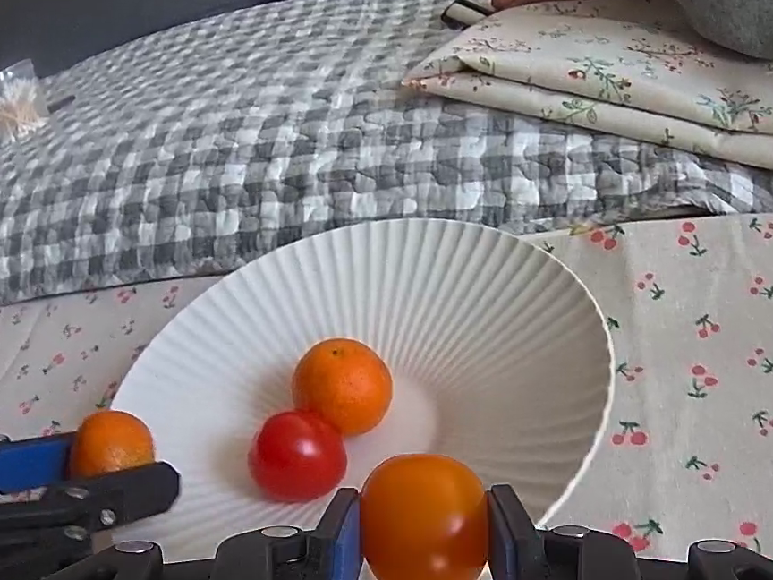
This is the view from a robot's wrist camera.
Turn the picture a quarter turn counterclockwise: would the orange-coloured tomato at <426, 528> be below or above the red tomato at <297, 453>?

above

To tow the orange-coloured tomato at <426, 528> farther from the red tomato at <297, 453>, which way should the robot drag it, right or left?

right

